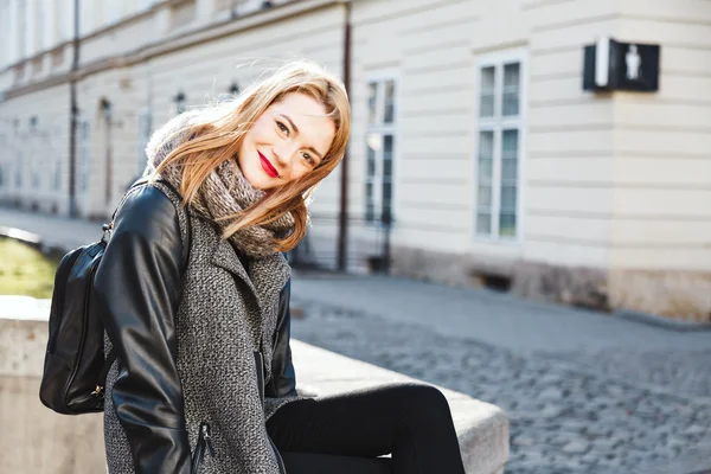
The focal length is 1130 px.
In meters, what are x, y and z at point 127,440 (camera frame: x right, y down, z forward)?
(-0.47, 0.42, 2.31)

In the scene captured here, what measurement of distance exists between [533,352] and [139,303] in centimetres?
642

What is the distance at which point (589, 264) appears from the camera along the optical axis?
36.2ft

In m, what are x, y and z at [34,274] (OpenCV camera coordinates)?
(-1.89, 0.22, 6.67)

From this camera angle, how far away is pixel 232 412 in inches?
92.5

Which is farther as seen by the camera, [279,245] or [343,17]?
[343,17]

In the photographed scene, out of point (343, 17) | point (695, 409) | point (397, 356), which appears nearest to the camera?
point (695, 409)

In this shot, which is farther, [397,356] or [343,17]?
[343,17]

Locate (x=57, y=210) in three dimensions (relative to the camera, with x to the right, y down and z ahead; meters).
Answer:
(-8.30, -0.74, 31.45)

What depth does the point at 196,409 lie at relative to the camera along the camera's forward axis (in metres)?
2.38

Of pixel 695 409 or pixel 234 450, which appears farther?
pixel 695 409

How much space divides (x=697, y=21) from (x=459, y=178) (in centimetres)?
330

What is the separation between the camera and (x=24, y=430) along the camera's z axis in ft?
12.2

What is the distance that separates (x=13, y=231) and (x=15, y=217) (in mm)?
20027

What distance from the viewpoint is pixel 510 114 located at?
40.5 ft

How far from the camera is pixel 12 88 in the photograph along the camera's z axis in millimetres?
37438

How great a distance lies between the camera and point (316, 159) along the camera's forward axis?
105 inches

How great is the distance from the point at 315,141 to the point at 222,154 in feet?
0.83

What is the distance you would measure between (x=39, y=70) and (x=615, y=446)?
104 feet

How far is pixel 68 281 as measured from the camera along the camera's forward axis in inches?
95.3

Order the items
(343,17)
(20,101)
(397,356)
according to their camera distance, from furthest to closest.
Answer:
(20,101) > (343,17) > (397,356)

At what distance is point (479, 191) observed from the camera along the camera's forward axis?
42.5 ft

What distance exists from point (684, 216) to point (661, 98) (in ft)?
3.89
